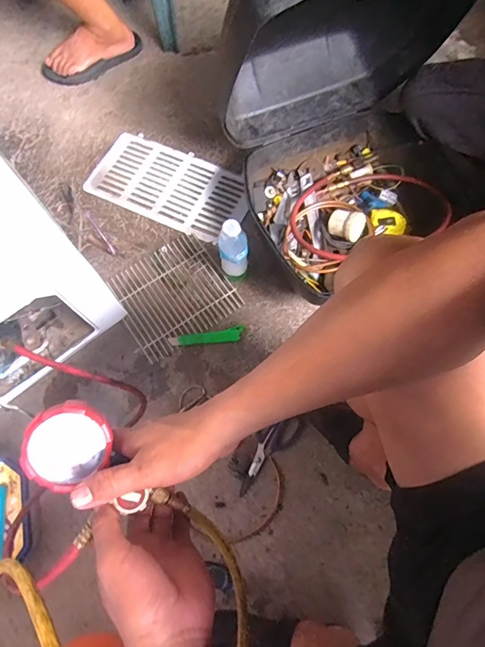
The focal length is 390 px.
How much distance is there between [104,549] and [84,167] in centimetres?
94.7

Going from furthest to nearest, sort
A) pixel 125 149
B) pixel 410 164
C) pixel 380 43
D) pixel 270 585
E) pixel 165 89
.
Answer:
pixel 165 89 → pixel 125 149 → pixel 410 164 → pixel 380 43 → pixel 270 585

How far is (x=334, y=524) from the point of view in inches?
27.59

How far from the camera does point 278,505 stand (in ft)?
2.34

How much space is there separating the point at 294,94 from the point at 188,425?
2.563 feet

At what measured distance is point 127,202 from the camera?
3.122 feet

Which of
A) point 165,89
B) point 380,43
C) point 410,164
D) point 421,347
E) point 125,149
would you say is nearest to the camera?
point 421,347

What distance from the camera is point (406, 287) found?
0.26 metres

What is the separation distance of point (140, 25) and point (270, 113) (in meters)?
0.66

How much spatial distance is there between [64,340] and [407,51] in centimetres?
89.1

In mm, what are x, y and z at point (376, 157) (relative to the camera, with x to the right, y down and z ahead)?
(311, -385, 908)

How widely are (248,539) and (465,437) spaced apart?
0.48 m

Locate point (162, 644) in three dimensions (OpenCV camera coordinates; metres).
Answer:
(-0.054, 0.216, 0.262)

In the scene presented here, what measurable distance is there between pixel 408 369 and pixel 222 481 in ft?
1.79

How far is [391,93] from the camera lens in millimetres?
835

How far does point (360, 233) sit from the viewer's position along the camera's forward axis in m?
0.80

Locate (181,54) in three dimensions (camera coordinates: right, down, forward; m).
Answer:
(-0.178, -0.785, 1.140)

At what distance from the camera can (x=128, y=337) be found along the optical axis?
82.2 centimetres

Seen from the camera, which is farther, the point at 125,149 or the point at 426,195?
the point at 125,149

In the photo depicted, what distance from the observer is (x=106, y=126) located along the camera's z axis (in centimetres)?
103.5

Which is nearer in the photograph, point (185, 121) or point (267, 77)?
point (267, 77)

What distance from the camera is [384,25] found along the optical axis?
0.76 meters

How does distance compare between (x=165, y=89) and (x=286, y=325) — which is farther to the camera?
(x=165, y=89)
